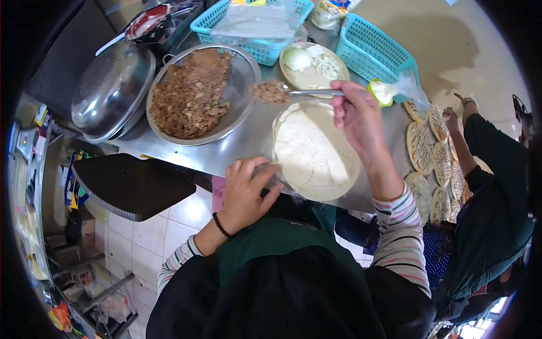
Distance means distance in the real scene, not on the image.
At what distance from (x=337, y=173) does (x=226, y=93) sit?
0.875ft

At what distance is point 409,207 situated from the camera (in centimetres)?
24.4

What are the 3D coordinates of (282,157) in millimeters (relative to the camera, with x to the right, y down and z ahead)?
(15, -35, 310)

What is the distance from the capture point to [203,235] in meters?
0.289

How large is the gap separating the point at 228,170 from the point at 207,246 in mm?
141

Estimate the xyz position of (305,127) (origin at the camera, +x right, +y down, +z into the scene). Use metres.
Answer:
(0.059, -0.094, 0.320)

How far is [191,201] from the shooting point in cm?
98.5

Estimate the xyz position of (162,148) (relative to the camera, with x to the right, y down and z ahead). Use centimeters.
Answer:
(-25.5, -6.3, 33.4)

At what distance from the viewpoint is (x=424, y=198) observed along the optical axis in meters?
0.440

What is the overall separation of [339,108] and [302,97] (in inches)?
5.41

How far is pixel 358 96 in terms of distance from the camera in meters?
0.205

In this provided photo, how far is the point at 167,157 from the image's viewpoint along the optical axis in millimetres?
334

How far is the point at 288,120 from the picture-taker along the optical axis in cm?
31.7

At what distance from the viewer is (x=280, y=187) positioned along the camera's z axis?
298mm

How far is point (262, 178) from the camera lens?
27.2 cm
